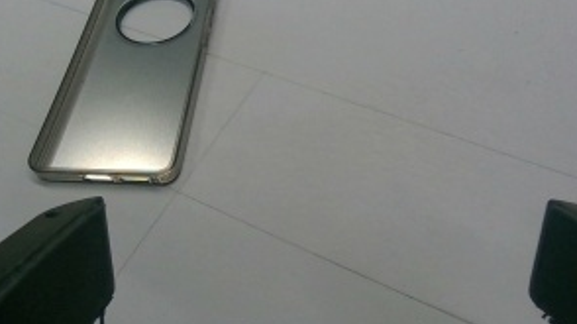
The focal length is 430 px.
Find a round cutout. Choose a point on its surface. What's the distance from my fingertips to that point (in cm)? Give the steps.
Where the fingertips would meet: pixel (313, 215), depth ~ 11.2 cm
Round cutout: pixel (157, 14), depth ~ 29.1 cm
Ahead = object depth - fingertip depth = 29.1 - 11.2 = 17.9 cm
Right of the fingertips ~ -9.2 cm
Down from the fingertips ~ -12.6 cm
Distance = sqrt(ahead**2 + right**2 + down**2) = sqrt(17.9**2 + (-9.2)**2 + (-12.6)**2) = 23.7 cm
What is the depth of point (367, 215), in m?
0.208
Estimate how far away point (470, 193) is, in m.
0.211
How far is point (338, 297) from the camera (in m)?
0.189
